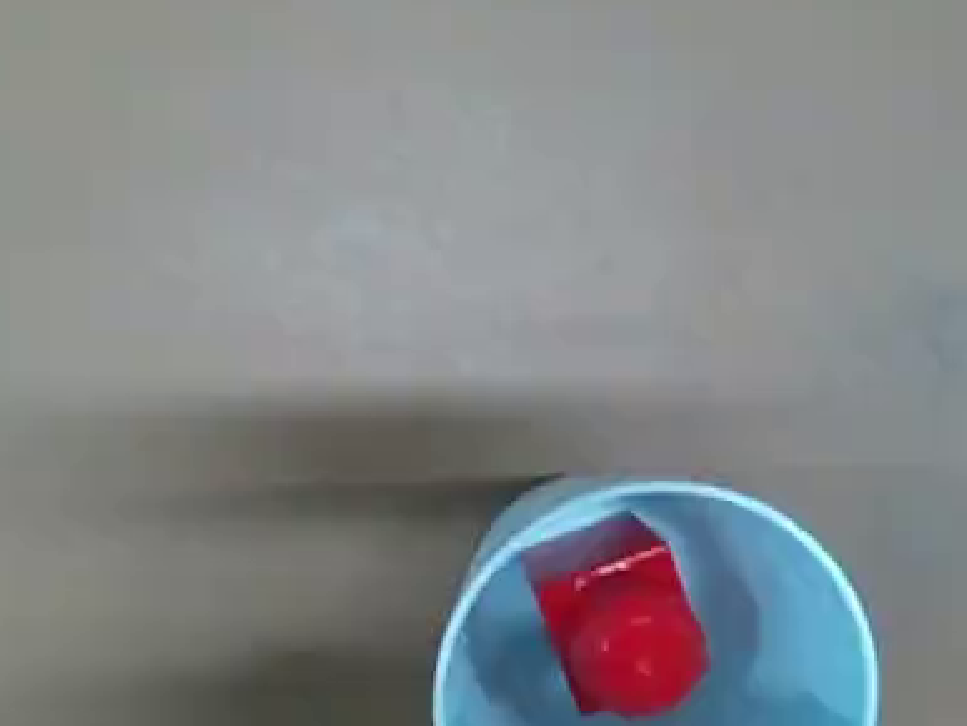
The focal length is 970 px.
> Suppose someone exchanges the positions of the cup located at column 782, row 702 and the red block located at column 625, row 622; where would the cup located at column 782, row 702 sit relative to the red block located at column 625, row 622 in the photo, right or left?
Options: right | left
left
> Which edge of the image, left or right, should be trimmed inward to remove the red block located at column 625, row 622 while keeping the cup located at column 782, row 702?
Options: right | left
left
